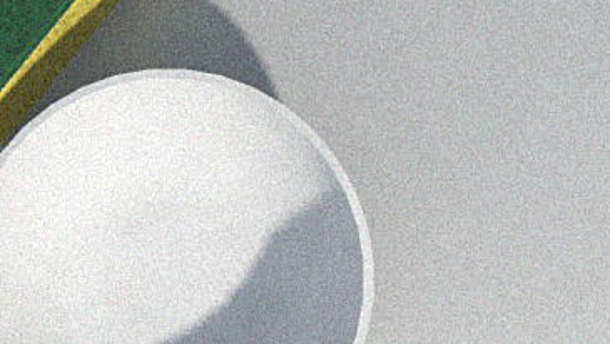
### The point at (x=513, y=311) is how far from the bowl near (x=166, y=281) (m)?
0.118 m

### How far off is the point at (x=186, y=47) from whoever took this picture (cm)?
41.6 cm

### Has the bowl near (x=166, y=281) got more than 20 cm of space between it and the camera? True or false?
true

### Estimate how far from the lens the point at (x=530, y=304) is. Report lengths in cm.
39.7 cm

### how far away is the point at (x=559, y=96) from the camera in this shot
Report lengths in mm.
406 mm

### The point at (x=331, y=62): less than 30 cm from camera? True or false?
false

